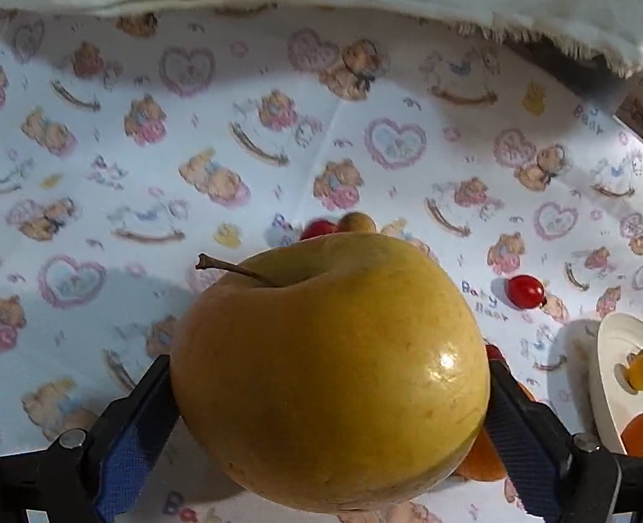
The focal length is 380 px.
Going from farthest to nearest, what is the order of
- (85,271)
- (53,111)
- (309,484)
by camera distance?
(53,111) > (85,271) > (309,484)

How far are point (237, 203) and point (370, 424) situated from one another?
0.618 feet

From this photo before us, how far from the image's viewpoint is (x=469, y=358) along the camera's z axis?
0.261 feet

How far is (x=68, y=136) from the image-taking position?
21.2cm

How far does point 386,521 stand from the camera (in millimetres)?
128

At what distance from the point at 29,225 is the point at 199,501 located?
0.172 m

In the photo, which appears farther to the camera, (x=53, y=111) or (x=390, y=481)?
(x=53, y=111)

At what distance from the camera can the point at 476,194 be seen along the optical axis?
23.3 cm

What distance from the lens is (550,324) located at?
9.93 inches

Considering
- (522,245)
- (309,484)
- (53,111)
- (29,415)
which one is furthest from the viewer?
(522,245)

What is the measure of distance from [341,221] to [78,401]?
0.563 ft

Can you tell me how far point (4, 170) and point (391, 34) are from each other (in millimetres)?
277

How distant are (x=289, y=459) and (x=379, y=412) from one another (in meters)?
0.021

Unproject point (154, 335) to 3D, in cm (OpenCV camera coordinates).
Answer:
(-7.4, 3.3, 15.7)

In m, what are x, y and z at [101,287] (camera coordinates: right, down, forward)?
(-0.106, 0.013, 0.163)

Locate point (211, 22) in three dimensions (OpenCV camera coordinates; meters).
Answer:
(-0.063, -0.134, 0.178)

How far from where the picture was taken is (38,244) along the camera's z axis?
0.164 metres

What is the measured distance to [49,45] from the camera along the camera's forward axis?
0.571 feet

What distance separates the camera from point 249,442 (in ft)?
0.241

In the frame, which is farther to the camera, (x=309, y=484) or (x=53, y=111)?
(x=53, y=111)

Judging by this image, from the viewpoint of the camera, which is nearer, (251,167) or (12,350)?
(12,350)

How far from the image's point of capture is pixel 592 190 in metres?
0.212

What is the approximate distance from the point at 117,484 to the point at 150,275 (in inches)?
4.99
